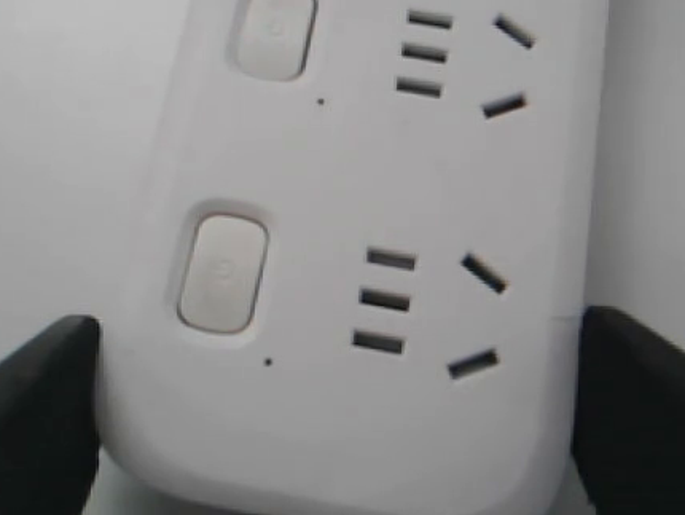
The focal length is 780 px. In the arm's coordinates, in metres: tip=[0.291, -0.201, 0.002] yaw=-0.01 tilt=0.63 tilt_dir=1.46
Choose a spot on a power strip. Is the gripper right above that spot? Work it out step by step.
Power strip: pixel (341, 337)
Spot straight below the gripper: (340, 399)
Error right in the image: about -0.001 m
Error up in the image: about 0.008 m
Image right, in the arm's axes = (cos(yaw), sin(yaw)) = (cos(-0.01), sin(-0.01)) = (1.000, -0.010)
Image up, in the arm's axes = (-sin(yaw), cos(yaw)) = (0.010, 1.000)
Move = error right * image right + error up * image up = -0.001 * (1.000, -0.010) + 0.008 * (0.010, 1.000) = (-0.001, 0.008) m
New position = tip + move = (0.291, -0.201) + (-0.001, 0.008) = (0.290, -0.193) m
Distance to move = sqrt((-0.001)^2 + 0.008^2) = 0.008 m
Lined up (within 0.02 m)? 0.008 < 0.02, so yes
